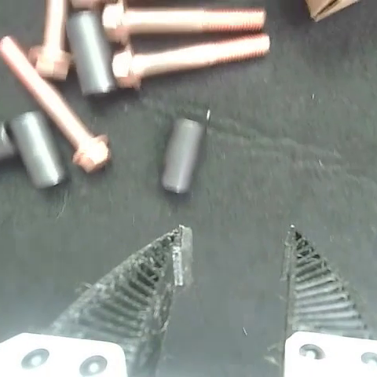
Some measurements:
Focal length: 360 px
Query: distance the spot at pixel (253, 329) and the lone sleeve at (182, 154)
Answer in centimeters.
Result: The distance is about 11.6 cm.
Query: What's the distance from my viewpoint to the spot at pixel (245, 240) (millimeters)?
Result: About 206 mm.
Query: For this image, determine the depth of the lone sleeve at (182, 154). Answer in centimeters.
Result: About 19.1 cm.
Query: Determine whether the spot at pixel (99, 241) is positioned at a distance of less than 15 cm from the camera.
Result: No
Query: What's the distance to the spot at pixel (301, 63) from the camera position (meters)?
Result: Maybe 0.182 m.
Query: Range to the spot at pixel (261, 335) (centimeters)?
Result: It's 21.9 cm away.
